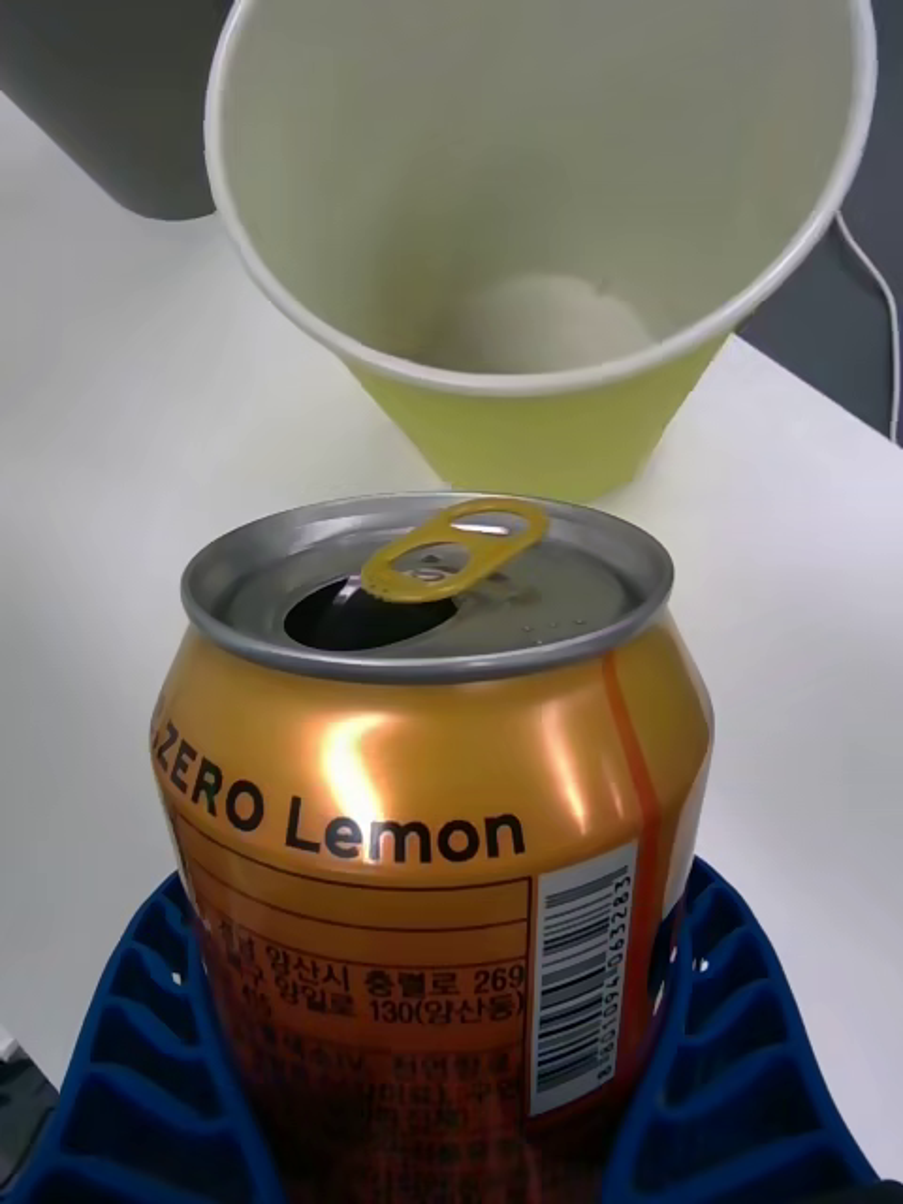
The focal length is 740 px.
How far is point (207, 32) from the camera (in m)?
0.401
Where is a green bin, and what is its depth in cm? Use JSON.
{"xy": [548, 285], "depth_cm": 45.4}
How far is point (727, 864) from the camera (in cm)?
40.0
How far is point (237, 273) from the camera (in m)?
0.508
